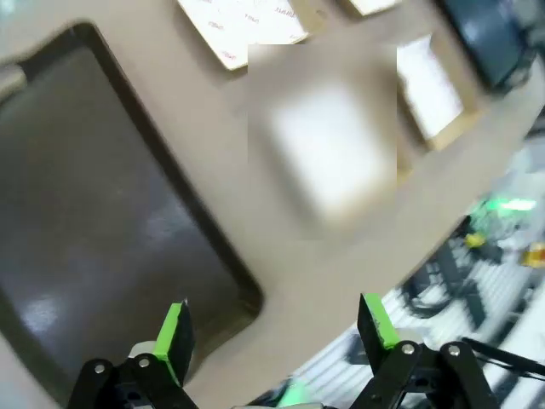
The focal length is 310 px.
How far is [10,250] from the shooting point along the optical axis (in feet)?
0.82

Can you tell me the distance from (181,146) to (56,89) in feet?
0.54

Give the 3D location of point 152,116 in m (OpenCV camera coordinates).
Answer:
(-0.126, -0.097, 0.298)

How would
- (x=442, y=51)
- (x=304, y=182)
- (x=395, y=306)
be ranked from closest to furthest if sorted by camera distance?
(x=304, y=182) < (x=442, y=51) < (x=395, y=306)

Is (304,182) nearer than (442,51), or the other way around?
(304,182)

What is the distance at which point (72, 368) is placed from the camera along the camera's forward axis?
26.7 cm

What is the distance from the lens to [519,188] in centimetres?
61.1

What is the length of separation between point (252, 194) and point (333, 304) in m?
0.17

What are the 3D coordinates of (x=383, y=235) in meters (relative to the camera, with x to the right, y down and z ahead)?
(0.142, 0.034, 0.377)

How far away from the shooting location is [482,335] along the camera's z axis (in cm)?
66.9

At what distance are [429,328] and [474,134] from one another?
425 millimetres

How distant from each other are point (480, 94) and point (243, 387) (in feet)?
1.93

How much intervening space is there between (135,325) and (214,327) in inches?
3.37

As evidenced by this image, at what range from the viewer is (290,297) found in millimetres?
343

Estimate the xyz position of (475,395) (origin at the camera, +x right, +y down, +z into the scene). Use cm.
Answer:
(5.9, 5.5, 6.4)

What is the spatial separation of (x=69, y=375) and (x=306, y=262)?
0.32m

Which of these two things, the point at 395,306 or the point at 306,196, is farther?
the point at 395,306

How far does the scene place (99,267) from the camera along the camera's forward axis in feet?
0.92

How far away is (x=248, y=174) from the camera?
32.7 cm

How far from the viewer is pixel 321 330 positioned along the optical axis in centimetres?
35.6

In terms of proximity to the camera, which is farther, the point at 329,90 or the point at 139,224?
the point at 329,90

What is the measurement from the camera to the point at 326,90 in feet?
1.14

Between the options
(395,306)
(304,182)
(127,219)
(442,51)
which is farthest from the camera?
(395,306)
